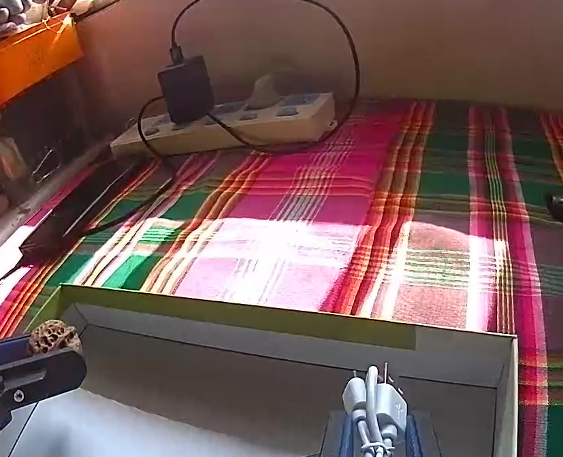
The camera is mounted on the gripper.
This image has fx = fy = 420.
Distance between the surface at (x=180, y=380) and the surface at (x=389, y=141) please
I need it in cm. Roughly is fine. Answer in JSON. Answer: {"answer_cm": 27}
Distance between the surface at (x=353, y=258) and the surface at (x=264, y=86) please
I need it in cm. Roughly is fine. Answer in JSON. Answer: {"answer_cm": 26}
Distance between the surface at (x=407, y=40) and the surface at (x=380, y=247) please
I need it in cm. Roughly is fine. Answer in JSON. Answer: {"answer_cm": 29}
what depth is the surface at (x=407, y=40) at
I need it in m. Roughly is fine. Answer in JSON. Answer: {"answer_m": 0.41}
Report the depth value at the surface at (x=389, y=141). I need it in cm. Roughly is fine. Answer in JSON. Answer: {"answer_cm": 36}
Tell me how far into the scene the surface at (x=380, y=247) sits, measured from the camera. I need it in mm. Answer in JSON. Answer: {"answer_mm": 242}
